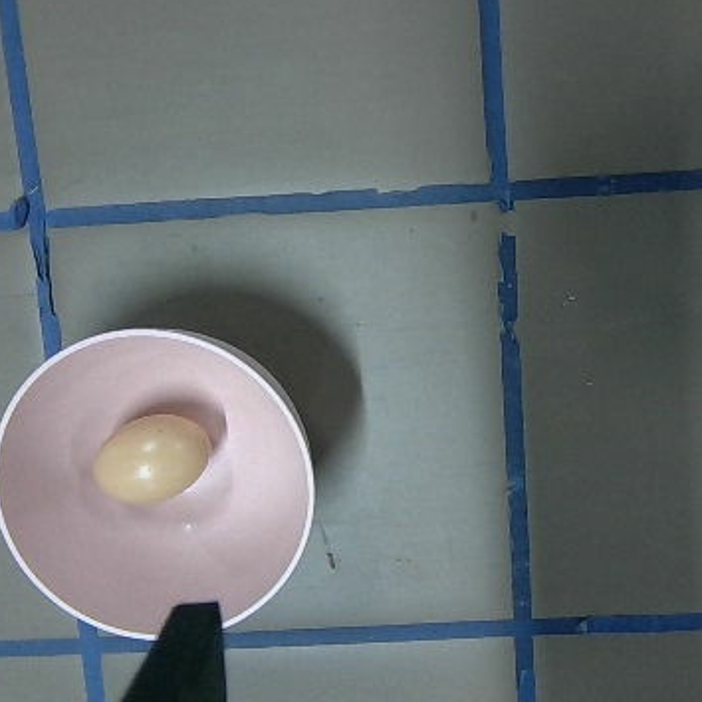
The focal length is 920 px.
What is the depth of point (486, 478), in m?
0.490
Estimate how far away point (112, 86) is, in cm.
46.1
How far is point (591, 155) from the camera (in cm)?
46.1
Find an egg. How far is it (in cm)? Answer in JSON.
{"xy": [153, 459], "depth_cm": 45.0}
